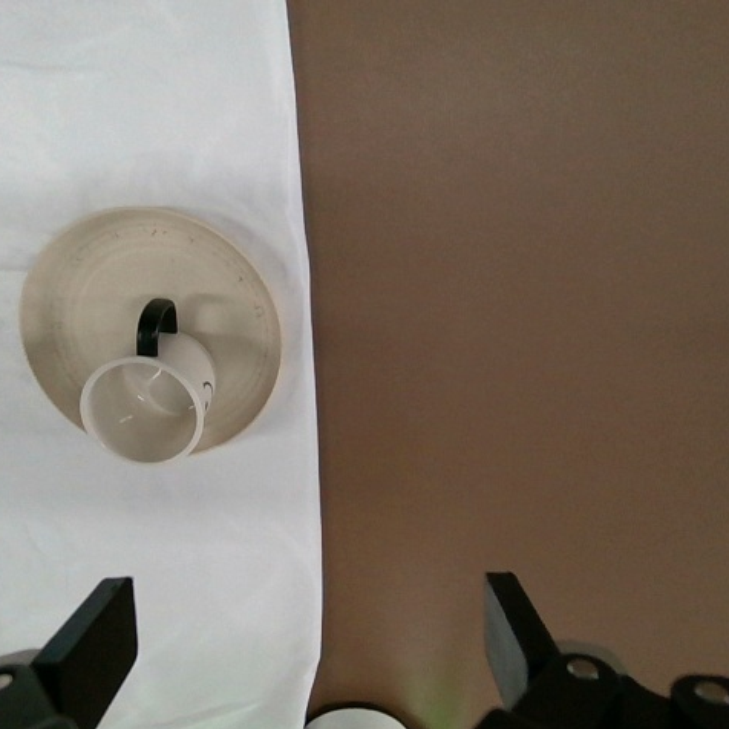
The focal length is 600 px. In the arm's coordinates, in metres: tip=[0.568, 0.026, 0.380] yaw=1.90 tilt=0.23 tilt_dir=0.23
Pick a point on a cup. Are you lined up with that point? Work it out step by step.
Cup: at (147, 398)
Spot straight below the gripper: (342, 290)
Offset right in the picture ≈ -0.182 m
Offset up in the picture ≈ -0.099 m
Picture right, in the arm's axes = (cos(yaw), sin(yaw)) = (cos(1.90), sin(1.90)) = (-0.323, 0.946)
Picture up, in the arm's axes = (-sin(yaw), cos(yaw)) = (-0.946, -0.323)
Move = offset right × picture right + offset up × picture up = -0.182 × (-0.323, 0.946) + (-0.099) × (-0.946, -0.323) = (0.152, -0.140) m
Goal = tip + move = (0.568, 0.026) + (0.152, -0.140) = (0.720, -0.114) m
Length of the move = √(0.152² + (-0.140)²) = 0.207 m
Lined up (within 0.02 m)? 0.207 ≥ 0.02, so no
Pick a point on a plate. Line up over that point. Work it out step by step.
Plate: at (120, 259)
Spot straight below the gripper: (342, 290)
Offset right in the picture ≈ -0.190 m
Offset up in the picture ≈ 0.030 m
Picture right, in the arm's axes = (cos(yaw), sin(yaw)) = (cos(1.90), sin(1.90)) = (-0.323, 0.946)
Picture up, in the arm's axes = (-sin(yaw), cos(yaw)) = (-0.946, -0.323)
Move = offset right × picture right + offset up × picture up = -0.190 × (-0.323, 0.946) + 0.030 × (-0.946, -0.323) = (0.033, -0.189) m
Goal = tip + move = (0.568, 0.026) + (0.033, -0.189) = (0.601, -0.163) m
Length of the move = √(0.033² + (-0.189)²) = 0.192 m
Already lined up (within 0.02 m)? 0.192 ≥ 0.02, so no
